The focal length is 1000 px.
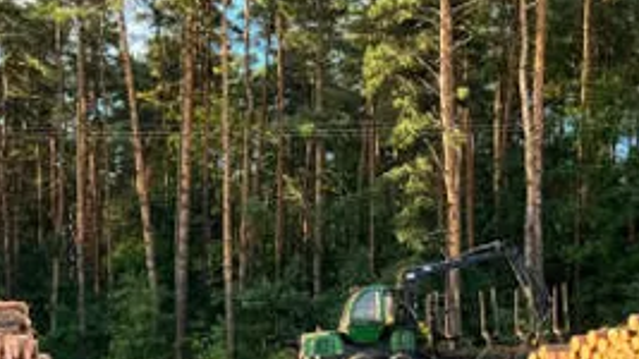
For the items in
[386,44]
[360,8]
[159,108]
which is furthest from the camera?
[159,108]

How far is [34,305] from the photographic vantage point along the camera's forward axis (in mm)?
41222

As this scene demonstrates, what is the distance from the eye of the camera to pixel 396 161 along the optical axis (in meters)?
38.1

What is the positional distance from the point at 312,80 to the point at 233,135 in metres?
3.63

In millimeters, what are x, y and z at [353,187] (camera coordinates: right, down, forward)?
(1374, 345, 40135)

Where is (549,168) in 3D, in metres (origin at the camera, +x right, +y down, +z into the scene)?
(7.53, -0.39, 32.30)

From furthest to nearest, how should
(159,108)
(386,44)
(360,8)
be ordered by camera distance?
(159,108) → (360,8) → (386,44)

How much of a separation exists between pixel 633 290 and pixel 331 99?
15.3 metres

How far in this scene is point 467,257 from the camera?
714 inches

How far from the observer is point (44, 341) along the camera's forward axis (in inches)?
1398

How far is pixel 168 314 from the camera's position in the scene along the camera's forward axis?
110 ft

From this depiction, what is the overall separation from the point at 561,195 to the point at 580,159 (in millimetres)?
1573

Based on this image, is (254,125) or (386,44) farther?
(254,125)

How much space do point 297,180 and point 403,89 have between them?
10.7 meters

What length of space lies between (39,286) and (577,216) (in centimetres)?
2284

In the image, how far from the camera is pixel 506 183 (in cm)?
3267

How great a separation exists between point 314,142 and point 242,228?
5420 millimetres

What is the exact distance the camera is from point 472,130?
111 feet

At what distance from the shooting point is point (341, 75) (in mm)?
40203

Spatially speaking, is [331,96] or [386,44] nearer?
[386,44]

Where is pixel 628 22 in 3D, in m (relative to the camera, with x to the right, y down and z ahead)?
(10.68, -5.47, 34.13)

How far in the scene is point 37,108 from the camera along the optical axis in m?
45.7
